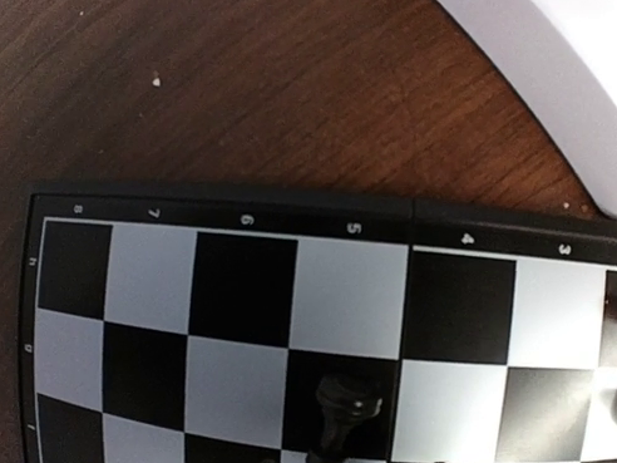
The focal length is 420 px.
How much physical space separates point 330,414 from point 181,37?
0.491 ft

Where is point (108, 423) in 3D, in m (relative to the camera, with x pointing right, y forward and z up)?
(-0.070, 0.123, -0.063)

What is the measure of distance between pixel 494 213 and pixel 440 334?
0.128 ft

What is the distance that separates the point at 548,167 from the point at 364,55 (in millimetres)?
77

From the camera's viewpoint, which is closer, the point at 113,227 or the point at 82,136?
the point at 113,227

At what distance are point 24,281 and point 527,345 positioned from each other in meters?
0.174

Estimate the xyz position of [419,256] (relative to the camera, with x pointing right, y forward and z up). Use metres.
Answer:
(0.032, 0.117, -0.007)

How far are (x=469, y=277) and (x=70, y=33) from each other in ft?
0.656

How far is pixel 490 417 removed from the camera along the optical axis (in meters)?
0.108

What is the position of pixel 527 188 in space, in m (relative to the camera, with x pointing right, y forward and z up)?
(0.074, 0.131, 0.016)

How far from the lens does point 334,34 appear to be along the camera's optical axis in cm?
14.7

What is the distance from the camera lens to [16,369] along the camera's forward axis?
129 mm

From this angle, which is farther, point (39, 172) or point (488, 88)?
point (39, 172)

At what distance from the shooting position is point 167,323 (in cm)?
12.4

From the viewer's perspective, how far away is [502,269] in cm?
11.3

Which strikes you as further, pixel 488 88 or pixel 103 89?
pixel 103 89

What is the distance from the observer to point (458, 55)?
0.460 ft

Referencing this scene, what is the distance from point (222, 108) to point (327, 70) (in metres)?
0.040

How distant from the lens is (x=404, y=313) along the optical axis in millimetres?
116

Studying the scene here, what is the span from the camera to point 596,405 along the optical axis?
0.337 ft

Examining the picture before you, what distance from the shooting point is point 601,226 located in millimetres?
111
